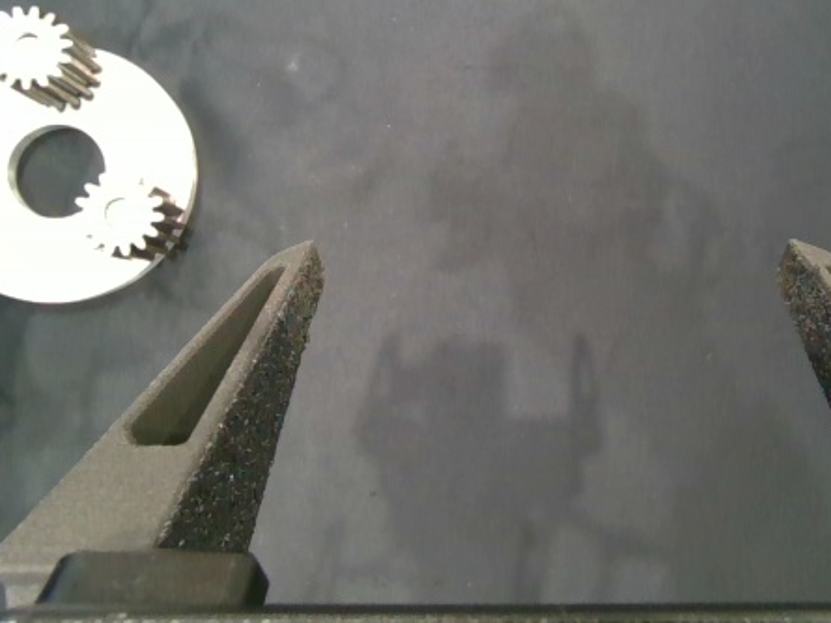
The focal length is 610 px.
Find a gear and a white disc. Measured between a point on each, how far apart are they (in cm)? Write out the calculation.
Gear: pixel (40, 56), depth ~ 29.2 cm
White disc: pixel (27, 256), depth ~ 31.1 cm
Offset in the image plane ~ 9.8 cm
Depth offset = 31.1 - 29.2 = 1.9 cm
Total distance = sqrt(offset in the image plane**2 + depth offset**2) = sqrt(9.8**2 + 1.9**2) = 10.0 cm
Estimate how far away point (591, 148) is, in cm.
34.1
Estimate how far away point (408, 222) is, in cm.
33.1
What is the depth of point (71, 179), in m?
0.322
